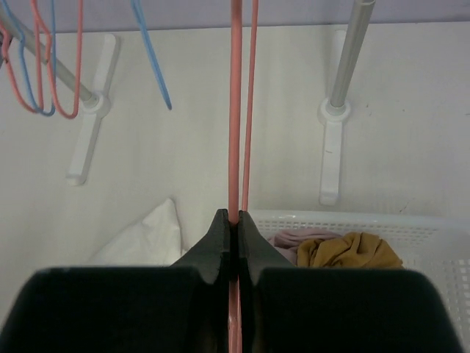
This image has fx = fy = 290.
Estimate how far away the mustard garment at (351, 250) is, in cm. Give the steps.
True size ≈ 13.2 cm
Endpoints: (297, 250), (392, 250)
Size in the image = 392 - 297 = 95 px
Depth = focal length * true size / size in the image = 290 * 13.2 / 95 = 40.3 cm
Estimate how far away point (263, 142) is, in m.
0.562
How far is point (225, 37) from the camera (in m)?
0.655
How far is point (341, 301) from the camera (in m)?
0.031
